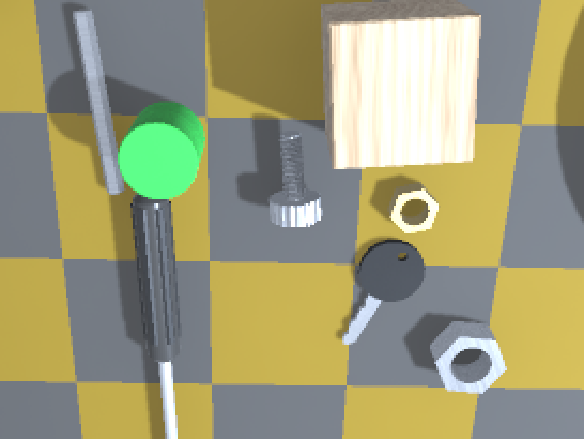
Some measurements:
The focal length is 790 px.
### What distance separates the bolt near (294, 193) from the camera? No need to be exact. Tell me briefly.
The bolt near (294, 193) sits about 0.29m away.

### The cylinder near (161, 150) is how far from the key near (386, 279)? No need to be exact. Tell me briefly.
Roughly 0.10m.

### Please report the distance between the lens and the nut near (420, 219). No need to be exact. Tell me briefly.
Maybe 0.30m.

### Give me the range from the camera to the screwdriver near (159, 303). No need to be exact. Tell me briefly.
It's 0.30m away.

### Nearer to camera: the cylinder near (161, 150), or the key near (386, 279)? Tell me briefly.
It's the cylinder.

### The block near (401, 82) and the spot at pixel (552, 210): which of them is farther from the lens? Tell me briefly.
I'd go with the spot at pixel (552, 210).

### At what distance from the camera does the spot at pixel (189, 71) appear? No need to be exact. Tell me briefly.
It's about 0.28m away.

